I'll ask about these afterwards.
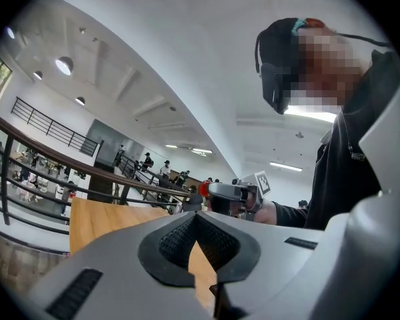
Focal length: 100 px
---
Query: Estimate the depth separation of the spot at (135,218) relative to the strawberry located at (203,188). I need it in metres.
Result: 0.40 metres
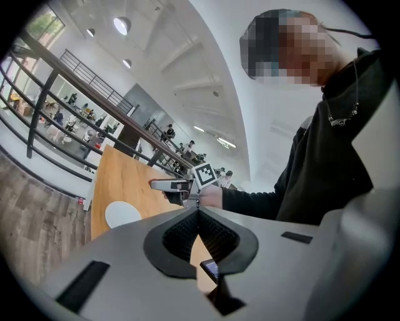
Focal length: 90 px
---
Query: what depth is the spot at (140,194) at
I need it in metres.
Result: 0.49 metres
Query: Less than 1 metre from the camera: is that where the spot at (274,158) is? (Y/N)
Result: N
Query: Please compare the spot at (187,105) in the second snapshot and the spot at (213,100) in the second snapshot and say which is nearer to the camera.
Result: The spot at (213,100) in the second snapshot
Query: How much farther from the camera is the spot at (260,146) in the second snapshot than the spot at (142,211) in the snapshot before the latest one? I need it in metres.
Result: 1.53 metres
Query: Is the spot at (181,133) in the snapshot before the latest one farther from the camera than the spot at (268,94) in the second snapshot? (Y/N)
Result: Y
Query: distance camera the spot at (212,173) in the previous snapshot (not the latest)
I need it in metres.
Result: 4.65 metres
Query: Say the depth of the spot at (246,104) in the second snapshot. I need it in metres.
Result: 1.15 metres
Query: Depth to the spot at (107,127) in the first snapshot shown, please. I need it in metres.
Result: 3.66 metres
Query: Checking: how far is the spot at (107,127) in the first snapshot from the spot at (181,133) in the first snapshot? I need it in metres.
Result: 3.62 metres
